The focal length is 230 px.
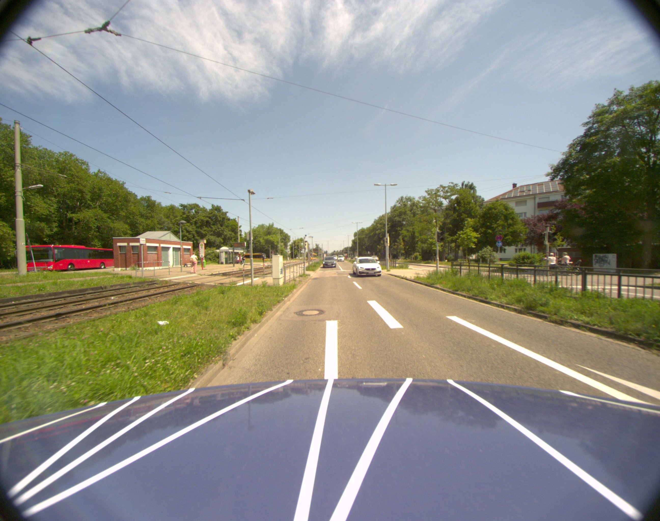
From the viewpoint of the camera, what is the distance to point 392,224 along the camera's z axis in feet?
229

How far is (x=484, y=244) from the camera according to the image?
36.9 meters

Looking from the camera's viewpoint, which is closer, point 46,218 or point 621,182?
point 621,182

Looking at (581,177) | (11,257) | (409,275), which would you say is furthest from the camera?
(11,257)

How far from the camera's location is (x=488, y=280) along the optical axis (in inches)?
392

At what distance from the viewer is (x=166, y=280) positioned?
15011mm

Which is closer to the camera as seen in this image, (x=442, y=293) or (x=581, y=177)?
(x=442, y=293)

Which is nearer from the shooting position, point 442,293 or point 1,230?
point 442,293

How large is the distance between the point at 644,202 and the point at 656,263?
14.8 ft

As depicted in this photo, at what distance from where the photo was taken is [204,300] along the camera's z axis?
704 centimetres

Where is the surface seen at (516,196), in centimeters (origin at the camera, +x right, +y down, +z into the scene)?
(4164, -1509, 5207)

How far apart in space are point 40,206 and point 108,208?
18.8m

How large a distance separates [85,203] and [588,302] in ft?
252

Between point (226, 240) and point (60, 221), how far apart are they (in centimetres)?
3229

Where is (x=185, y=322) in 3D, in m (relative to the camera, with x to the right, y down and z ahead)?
(-2.98, 1.21, 4.72)

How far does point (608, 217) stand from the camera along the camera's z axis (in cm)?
1817

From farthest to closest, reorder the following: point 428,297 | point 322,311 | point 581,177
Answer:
point 581,177 → point 428,297 → point 322,311

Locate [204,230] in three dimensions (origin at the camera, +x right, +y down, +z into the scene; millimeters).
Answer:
(-33069, -8508, 60518)

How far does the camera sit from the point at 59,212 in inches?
1582

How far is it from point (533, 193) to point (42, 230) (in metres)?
92.0

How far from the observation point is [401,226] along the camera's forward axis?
6633 cm

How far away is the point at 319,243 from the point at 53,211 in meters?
46.7

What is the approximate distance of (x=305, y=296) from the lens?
32.5 feet
